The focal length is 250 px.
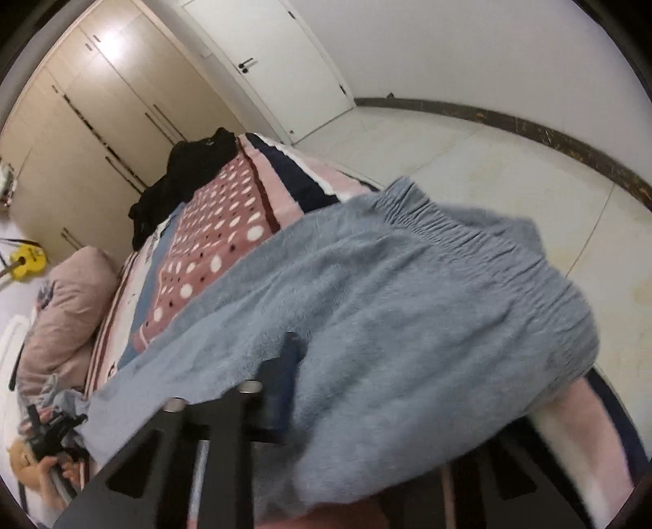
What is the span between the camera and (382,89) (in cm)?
159.2

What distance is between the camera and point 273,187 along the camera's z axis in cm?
33.2

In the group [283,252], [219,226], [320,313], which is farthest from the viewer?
[219,226]

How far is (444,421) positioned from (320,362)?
0.05m

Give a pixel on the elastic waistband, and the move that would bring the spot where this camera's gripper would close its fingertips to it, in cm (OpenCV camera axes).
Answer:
[481,240], offset (8.2, -5.5, -2.0)

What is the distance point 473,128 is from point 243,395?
154.9cm

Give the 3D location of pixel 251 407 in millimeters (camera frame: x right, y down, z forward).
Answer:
(-22, 42, 71)

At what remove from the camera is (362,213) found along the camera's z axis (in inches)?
5.97

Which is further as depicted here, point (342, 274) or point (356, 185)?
point (356, 185)

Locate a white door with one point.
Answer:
(268, 61)

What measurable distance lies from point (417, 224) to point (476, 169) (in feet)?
3.44

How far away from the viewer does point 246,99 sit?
1788 mm

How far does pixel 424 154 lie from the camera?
43.59 inches

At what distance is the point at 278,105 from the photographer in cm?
193.7

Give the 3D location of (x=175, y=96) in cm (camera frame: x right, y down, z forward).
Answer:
(-99.0, -122.9, 116.0)

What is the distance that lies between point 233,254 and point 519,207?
35.83 inches

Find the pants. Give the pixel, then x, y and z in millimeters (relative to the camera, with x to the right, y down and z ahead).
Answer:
(387, 318), at (27, 17, 98)

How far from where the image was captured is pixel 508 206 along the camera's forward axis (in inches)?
26.82

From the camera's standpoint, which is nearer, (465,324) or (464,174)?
(465,324)

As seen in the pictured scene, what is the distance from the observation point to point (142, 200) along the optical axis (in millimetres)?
817
